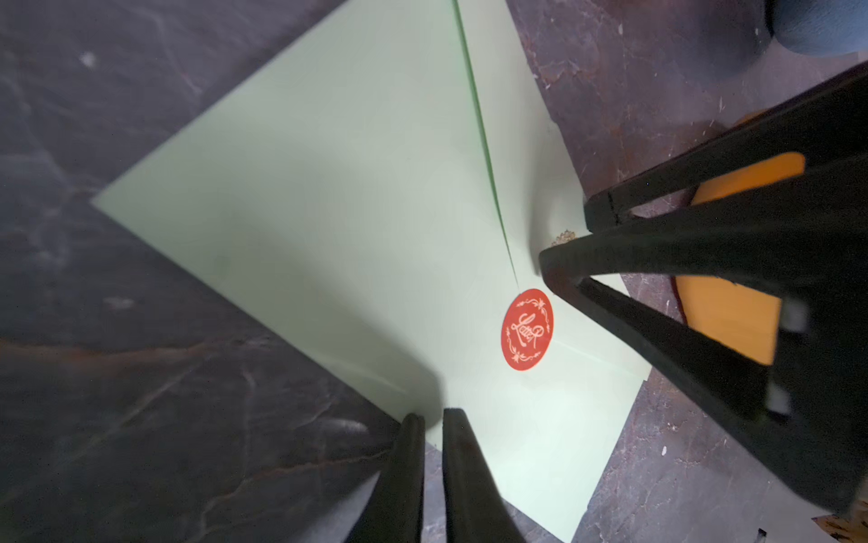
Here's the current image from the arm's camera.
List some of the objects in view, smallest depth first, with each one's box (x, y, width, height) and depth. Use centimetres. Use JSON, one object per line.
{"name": "light green envelope", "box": [95, 0, 552, 541], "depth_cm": 7.3}
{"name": "orange object", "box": [501, 289, 53, 82], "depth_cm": 11.5}

